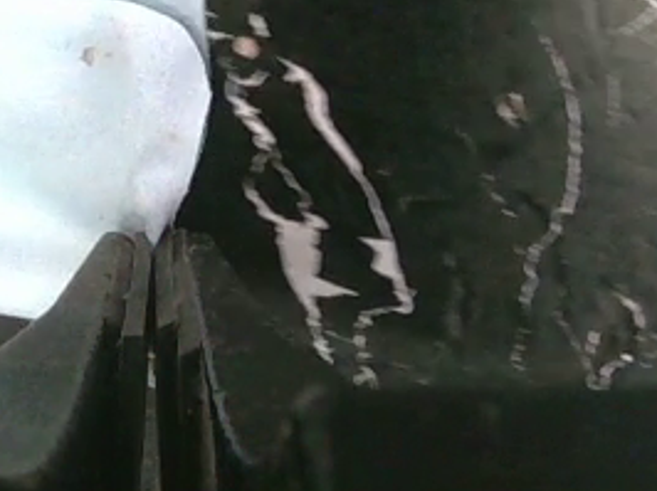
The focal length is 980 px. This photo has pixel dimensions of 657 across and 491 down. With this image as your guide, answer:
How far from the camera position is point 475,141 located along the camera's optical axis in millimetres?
139

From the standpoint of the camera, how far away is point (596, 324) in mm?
151

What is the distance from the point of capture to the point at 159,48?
137 millimetres

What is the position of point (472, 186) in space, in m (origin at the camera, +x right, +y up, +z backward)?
(0.020, 0.009, -0.143)

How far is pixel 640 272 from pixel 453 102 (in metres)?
0.04

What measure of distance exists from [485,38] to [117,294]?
0.191 ft

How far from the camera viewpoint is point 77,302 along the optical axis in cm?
10.9

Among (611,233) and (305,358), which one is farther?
(611,233)

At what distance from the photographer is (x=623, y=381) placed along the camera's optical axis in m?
0.16

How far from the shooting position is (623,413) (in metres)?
0.04

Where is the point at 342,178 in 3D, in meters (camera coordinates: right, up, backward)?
(0.002, 0.010, -0.145)

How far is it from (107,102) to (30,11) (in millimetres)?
18

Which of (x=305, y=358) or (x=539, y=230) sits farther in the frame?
(x=539, y=230)

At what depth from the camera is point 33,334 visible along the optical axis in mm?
99

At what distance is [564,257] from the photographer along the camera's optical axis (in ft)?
0.48

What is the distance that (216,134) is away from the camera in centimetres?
14.5

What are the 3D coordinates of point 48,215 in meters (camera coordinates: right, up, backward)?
(-0.046, 0.005, -0.155)

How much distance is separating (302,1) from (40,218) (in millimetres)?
58

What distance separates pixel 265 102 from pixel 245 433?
0.07 m

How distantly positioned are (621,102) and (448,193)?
2.6 cm
